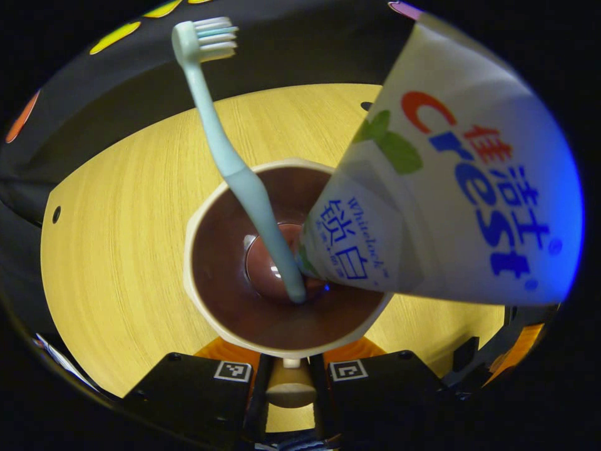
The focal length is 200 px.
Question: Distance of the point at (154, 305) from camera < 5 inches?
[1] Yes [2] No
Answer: [2]

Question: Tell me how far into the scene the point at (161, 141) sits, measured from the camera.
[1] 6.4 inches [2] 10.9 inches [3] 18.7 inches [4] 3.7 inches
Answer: [2]

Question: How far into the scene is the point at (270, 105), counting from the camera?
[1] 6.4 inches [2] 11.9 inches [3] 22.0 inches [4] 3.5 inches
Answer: [2]

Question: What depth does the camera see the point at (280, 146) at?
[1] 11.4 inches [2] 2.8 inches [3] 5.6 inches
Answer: [1]

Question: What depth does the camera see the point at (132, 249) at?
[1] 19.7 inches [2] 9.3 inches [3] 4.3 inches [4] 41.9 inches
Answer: [2]

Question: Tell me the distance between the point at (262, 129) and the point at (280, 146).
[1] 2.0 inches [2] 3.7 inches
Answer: [1]

